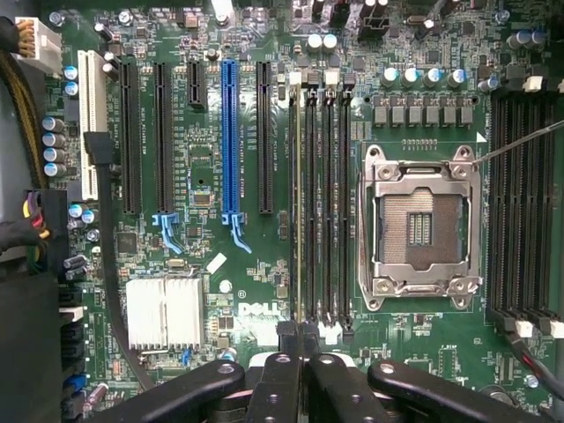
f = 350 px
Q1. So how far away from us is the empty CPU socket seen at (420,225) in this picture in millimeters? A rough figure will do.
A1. 215 mm

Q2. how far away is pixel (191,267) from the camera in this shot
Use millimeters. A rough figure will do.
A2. 214 mm

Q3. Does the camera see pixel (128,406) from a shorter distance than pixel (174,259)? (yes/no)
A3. yes

